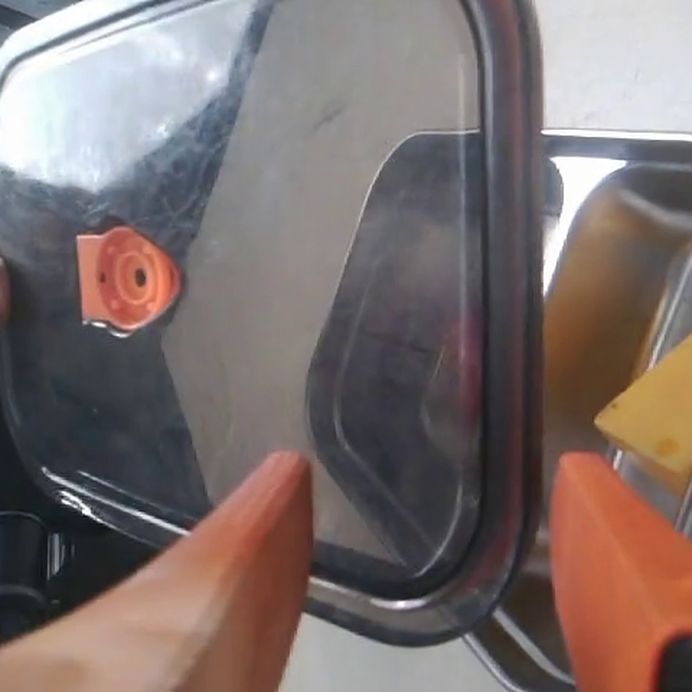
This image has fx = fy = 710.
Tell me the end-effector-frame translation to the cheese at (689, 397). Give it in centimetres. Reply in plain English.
In the end effector's own frame, reaching the cheese at (689, 397) takes a move of 7.4 centimetres to the right, 2.3 centimetres down and 8.4 centimetres forward.
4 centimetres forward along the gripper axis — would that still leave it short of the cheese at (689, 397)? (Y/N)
Y.
